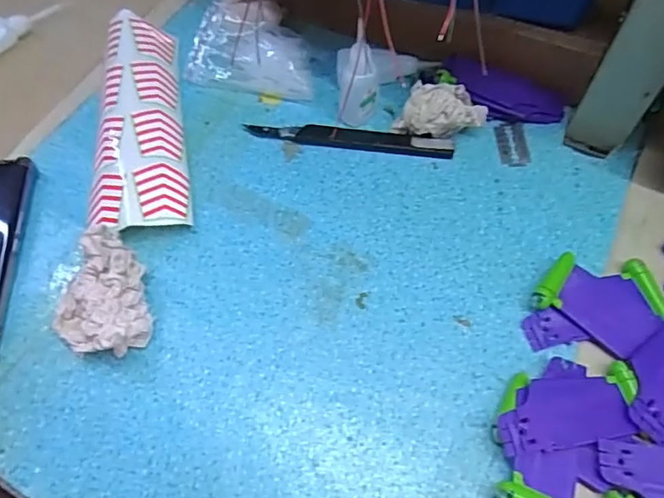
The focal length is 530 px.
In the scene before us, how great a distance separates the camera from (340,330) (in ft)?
1.141

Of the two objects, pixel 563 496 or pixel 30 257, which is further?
pixel 30 257

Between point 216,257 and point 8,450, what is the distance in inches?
6.85

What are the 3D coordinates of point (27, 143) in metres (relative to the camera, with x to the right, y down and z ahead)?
(-0.250, -0.087, 0.424)

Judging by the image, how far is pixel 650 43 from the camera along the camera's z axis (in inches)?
13.26

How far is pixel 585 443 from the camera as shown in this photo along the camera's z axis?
0.984 feet

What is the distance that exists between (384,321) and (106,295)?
178 millimetres

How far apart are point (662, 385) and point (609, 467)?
0.058 meters

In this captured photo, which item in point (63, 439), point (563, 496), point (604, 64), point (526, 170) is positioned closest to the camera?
point (563, 496)

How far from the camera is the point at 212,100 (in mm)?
446

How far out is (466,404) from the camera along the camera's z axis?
32.3cm

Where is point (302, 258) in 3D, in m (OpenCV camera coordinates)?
(-0.021, 0.007, 0.373)

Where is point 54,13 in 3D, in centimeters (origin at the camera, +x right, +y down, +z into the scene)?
(-26.5, -22.4, 49.5)

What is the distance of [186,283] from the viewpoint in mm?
366

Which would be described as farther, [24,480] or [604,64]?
[604,64]

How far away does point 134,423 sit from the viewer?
1.053ft

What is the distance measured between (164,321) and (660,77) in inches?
14.19

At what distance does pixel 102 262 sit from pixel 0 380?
0.337ft

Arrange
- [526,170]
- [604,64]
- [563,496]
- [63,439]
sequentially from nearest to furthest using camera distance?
[563,496], [63,439], [604,64], [526,170]

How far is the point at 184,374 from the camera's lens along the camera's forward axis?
336 mm

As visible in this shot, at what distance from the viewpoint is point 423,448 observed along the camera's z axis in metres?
0.311

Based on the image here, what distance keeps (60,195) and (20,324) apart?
10.5cm

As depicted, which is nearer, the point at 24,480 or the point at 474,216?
the point at 24,480
